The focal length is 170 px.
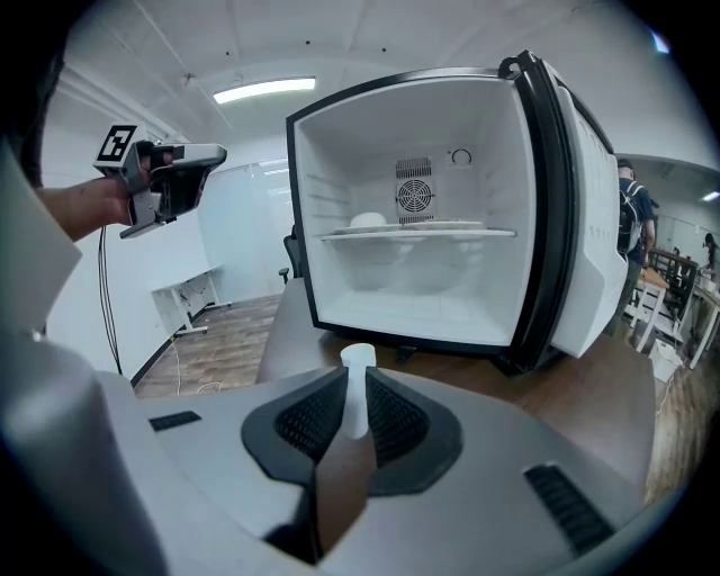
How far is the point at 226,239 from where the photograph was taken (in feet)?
8.162

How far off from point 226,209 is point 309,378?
351.9 centimetres

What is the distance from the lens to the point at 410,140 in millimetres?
323

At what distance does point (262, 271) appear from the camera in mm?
2807

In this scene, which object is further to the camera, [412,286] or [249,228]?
[249,228]

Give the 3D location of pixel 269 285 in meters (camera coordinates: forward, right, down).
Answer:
(2.899, -1.657, -0.002)

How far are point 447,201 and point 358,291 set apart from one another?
1.115ft

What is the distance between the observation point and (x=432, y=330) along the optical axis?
28.9 centimetres

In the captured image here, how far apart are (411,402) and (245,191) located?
3.503 m

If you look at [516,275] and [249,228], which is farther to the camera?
[249,228]

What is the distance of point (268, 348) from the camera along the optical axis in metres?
0.363

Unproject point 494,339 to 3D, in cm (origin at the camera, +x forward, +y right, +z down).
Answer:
(23.6, 22.8, 9.1)

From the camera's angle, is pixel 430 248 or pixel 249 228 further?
pixel 249 228

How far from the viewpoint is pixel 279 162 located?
8.026 feet

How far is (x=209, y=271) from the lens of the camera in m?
2.482

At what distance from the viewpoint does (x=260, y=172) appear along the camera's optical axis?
94.23 inches

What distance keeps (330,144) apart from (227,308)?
10.835 ft

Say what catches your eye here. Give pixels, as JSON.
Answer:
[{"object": "small white peg", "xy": [358, 388]}, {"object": "fridge", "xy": [428, 236]}]
